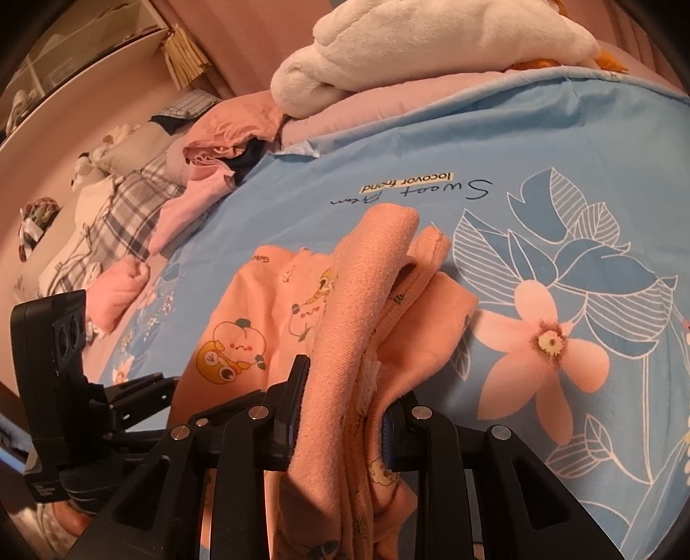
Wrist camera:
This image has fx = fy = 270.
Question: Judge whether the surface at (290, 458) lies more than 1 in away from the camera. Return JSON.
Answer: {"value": true}

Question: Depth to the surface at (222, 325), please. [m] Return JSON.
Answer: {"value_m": 0.173}

